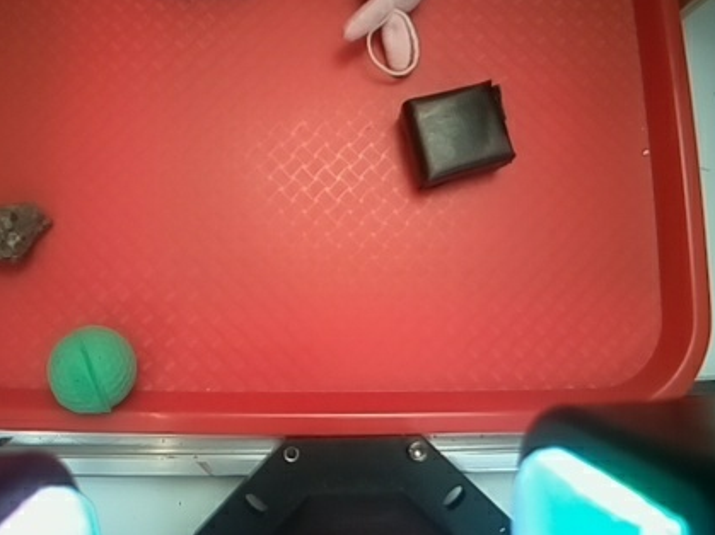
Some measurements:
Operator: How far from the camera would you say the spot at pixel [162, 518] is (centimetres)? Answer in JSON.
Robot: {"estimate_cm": 28}
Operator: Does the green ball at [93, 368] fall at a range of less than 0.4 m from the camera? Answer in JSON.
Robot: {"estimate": true}
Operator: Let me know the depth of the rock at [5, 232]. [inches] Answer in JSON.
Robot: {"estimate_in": 10}
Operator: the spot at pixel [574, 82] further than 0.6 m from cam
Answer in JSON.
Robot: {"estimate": false}
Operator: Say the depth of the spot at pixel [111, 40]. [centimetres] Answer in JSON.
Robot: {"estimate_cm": 29}
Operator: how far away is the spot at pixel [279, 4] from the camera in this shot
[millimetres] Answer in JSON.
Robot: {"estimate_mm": 303}
